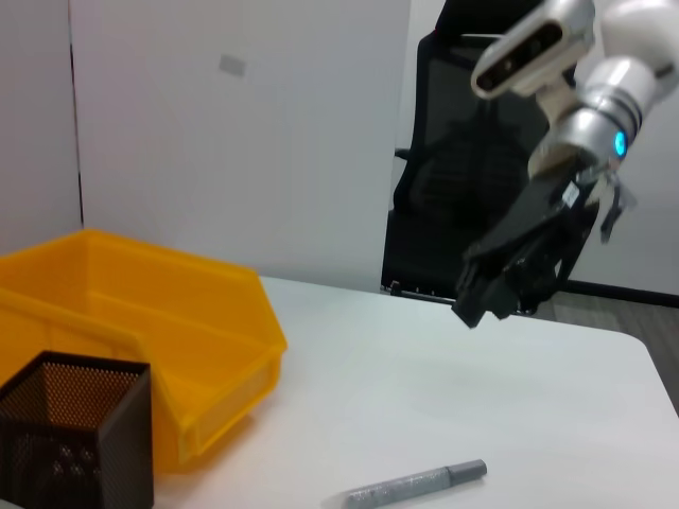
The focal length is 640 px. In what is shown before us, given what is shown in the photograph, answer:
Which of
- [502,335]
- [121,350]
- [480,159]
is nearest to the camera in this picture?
[121,350]

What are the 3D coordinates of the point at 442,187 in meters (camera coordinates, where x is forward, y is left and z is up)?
(2.082, -0.360, 0.225)

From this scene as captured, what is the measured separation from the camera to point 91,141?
812 millimetres

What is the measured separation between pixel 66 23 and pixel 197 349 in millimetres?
447

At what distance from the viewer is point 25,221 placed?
0.695 m

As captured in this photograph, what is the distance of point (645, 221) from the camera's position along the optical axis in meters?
2.599

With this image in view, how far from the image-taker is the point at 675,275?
2658 millimetres

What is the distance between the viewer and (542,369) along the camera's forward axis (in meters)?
0.655

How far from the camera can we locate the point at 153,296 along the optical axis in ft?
1.881

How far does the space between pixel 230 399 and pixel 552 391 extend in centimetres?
31.7

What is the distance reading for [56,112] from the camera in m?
0.752

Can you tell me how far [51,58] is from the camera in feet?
2.402

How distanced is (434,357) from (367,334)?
79 millimetres

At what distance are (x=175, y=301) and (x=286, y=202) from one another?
0.281 m

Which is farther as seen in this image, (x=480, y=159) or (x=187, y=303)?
(x=480, y=159)

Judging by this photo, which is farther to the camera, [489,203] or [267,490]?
[489,203]

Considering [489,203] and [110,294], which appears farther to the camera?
[489,203]

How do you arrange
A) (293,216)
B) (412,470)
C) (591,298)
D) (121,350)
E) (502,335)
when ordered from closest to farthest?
(121,350) < (412,470) < (502,335) < (293,216) < (591,298)

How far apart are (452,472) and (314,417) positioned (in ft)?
0.419

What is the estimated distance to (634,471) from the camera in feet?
1.676

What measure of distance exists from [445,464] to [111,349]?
10.36 inches

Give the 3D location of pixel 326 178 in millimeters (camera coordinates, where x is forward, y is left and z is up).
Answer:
(794, 6, 97)

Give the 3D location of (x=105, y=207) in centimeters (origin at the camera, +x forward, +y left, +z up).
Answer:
(84.1, 29.2, 6.4)
